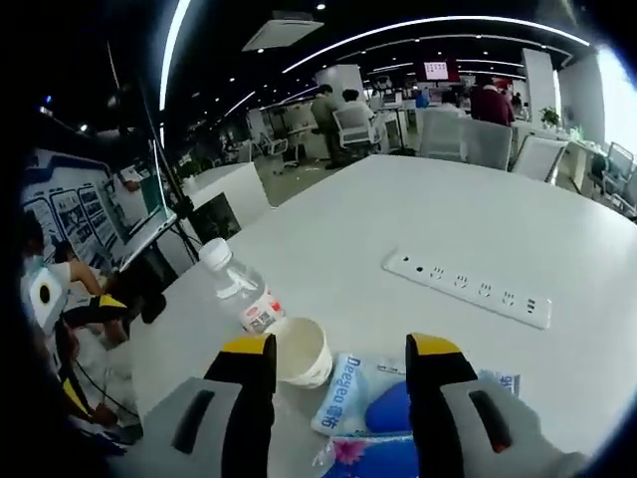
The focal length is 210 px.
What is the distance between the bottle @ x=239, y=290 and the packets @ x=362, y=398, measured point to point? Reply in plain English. distance from the bottle @ x=239, y=290 to the packets @ x=362, y=398 is roughly 17.7 centimetres
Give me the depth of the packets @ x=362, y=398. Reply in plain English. From the viewpoint of this photo, the packets @ x=362, y=398 is 18.4 centimetres away.
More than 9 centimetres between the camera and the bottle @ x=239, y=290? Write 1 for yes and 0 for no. 1
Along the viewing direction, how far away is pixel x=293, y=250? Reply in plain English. Pixel x=293, y=250 sits 45.6 centimetres from the camera.
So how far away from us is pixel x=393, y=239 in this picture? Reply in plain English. From where the picture was taken, pixel x=393, y=239 is about 40.6 centimetres away.
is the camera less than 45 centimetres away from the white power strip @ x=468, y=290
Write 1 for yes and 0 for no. 1
